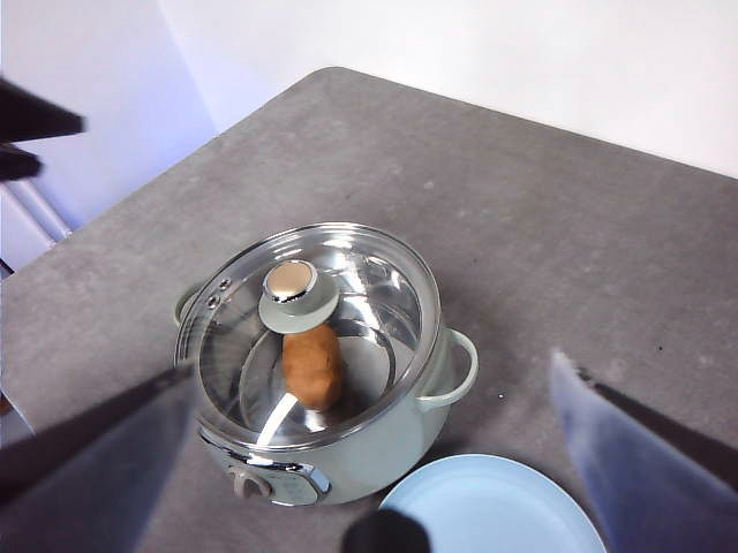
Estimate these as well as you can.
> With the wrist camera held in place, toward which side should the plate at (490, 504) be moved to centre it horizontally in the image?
left
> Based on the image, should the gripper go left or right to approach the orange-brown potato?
left
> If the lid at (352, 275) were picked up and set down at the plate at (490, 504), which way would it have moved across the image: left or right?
right
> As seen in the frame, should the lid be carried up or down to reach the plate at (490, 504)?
down
